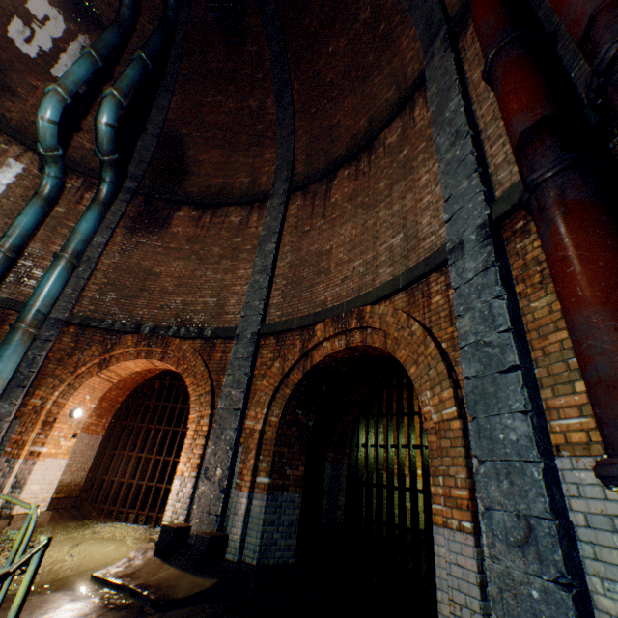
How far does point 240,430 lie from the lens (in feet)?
21.4

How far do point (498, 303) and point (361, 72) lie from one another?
9.32 m

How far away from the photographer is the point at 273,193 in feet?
32.9

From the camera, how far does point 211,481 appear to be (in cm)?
609

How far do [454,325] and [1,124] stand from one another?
43.9 ft

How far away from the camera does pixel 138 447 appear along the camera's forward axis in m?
9.64

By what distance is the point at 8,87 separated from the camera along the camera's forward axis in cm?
945

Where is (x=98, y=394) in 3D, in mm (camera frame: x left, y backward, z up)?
(5713, -8367, -2314)

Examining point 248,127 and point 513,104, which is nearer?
point 513,104

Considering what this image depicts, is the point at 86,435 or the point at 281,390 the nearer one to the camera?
the point at 281,390

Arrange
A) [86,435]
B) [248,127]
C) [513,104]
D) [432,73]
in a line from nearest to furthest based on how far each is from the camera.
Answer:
[513,104], [432,73], [86,435], [248,127]

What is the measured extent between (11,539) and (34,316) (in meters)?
4.77

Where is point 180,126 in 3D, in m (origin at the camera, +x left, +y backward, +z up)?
(4.91, -11.77, 6.93)

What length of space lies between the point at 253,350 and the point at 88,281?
5639 mm

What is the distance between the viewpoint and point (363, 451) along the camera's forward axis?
26.5 ft

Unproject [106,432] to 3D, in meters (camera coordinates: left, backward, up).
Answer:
(6.47, -9.88, -3.93)

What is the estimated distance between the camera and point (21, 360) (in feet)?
24.7

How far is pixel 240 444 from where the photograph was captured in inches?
252

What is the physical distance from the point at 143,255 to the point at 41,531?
24.0 ft

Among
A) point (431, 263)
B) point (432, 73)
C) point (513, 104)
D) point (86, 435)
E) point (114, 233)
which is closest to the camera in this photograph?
point (513, 104)

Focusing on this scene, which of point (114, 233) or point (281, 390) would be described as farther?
point (114, 233)

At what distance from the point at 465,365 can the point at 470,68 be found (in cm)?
508

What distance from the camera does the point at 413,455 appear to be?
6.99m
